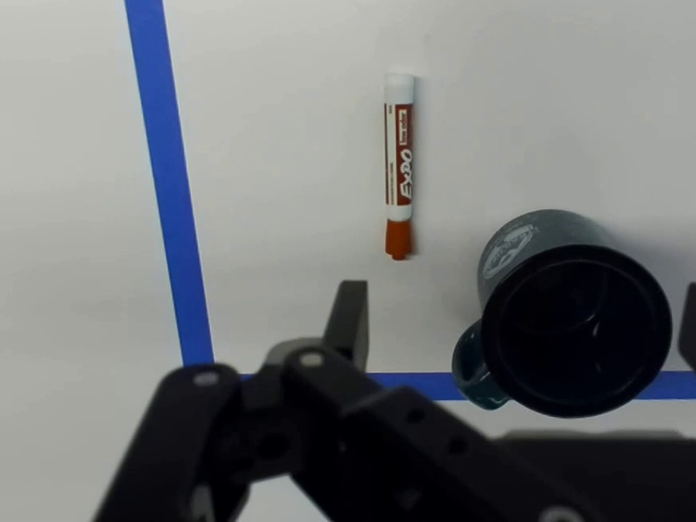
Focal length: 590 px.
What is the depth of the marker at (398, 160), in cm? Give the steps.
Real size: about 12.1 cm
Edges: (397, 259), (399, 73)
Size in the image = sqrt((399 - 397)^2 + (259 - 73)^2) = 186 px
Depth = focal length * real size / size in the image = 590 * 12.1 / 186 = 38.4 cm
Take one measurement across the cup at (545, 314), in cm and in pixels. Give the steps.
Real size: about 10.6 cm
Edges: (479, 296), (669, 349)
Size in the image = sqrt((669 - 479)^2 + (349 - 296)^2) = 197 px
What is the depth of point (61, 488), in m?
0.48
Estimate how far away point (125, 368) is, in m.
0.44
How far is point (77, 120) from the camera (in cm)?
38.4
